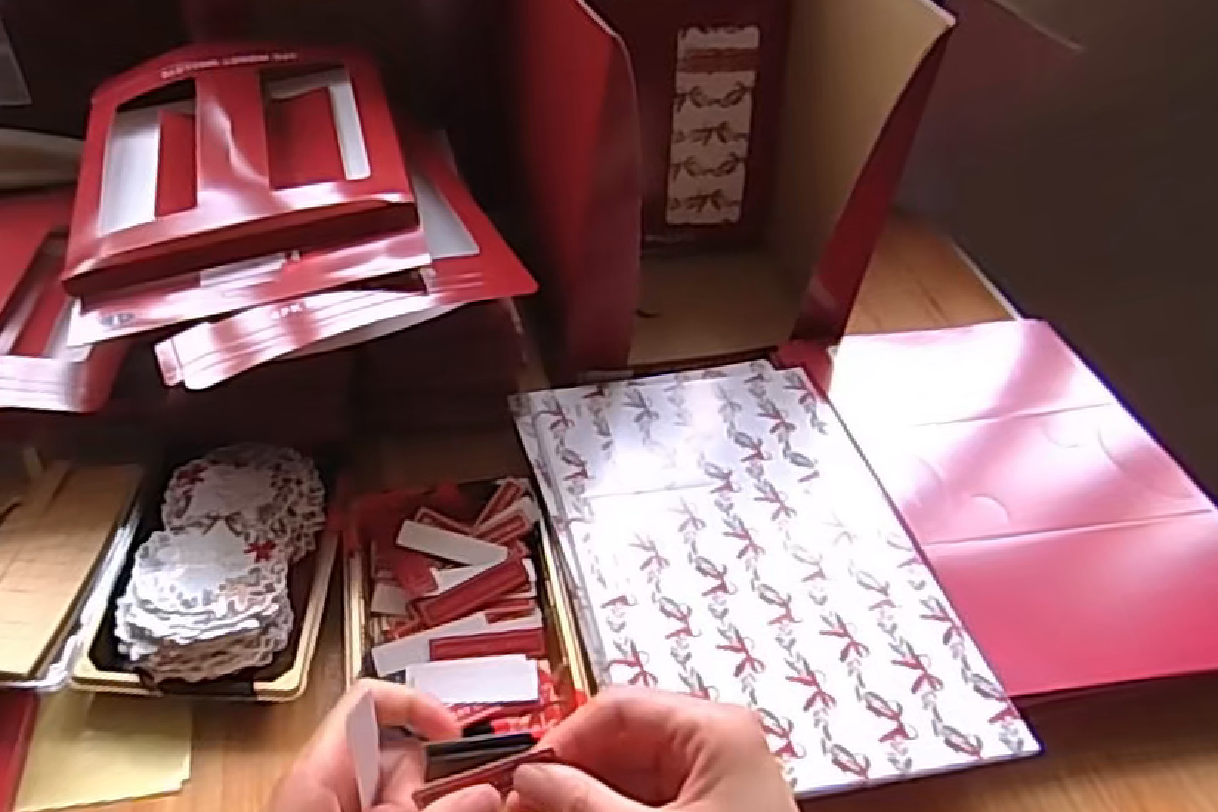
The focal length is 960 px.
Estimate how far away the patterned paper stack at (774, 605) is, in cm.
51.1
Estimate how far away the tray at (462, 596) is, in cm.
50.5
